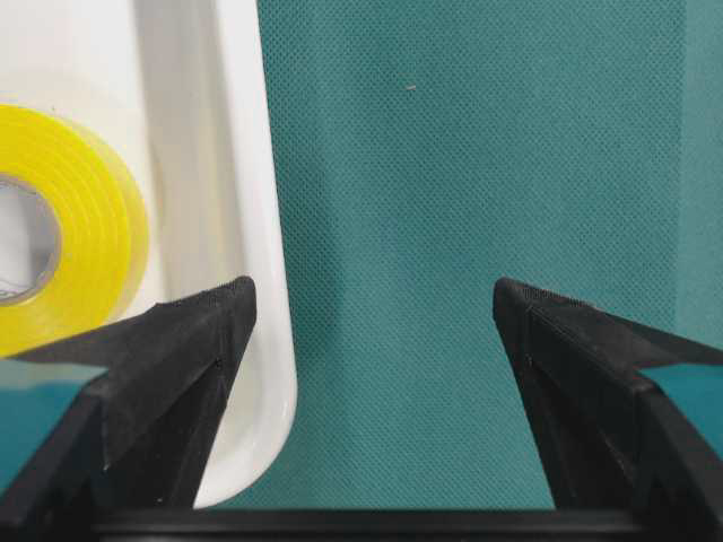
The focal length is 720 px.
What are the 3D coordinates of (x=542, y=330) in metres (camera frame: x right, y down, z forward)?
(0.035, 0.011, 0.129)

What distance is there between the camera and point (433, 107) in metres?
0.215

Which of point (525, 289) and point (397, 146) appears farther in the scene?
point (397, 146)

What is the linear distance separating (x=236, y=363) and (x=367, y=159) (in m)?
0.087

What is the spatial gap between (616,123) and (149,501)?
0.552ft

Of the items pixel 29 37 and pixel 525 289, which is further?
pixel 29 37

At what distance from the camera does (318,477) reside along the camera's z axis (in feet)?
0.740

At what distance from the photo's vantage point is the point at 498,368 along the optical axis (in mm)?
222

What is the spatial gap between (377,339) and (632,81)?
0.108 m

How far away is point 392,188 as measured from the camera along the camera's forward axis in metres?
0.217

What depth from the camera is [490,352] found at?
221mm

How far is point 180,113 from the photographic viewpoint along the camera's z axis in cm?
21.3

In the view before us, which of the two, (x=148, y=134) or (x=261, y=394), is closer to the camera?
(x=261, y=394)

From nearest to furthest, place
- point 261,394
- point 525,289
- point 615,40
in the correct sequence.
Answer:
point 525,289 → point 261,394 → point 615,40

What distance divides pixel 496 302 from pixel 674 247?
86 mm

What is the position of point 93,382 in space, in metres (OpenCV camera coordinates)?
(-0.035, 0.016, 0.098)

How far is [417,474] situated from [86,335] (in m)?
0.135

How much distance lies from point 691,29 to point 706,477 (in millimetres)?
173

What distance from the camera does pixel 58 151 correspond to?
0.197 meters

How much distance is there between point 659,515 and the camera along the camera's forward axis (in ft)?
0.279

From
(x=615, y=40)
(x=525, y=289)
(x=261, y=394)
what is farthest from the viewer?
(x=615, y=40)

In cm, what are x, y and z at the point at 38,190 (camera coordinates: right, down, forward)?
(-8.5, -2.1, 19.7)

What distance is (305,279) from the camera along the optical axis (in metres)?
0.220
